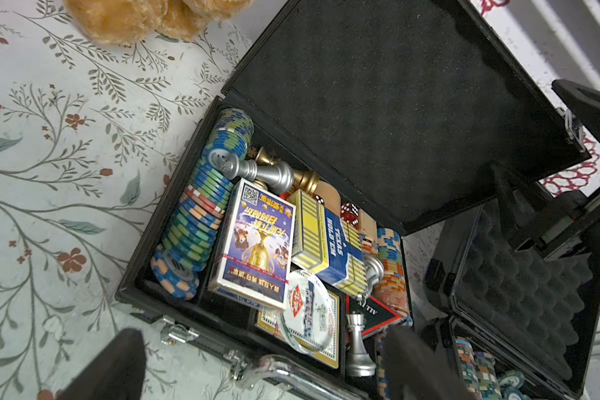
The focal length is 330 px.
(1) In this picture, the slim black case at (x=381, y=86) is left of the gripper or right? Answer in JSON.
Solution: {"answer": "right"}
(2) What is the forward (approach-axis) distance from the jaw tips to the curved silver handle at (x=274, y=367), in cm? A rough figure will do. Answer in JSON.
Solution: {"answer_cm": 7}
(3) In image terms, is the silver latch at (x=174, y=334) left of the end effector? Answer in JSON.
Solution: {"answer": true}
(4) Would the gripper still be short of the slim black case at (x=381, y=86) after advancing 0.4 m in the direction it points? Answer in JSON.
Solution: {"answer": false}
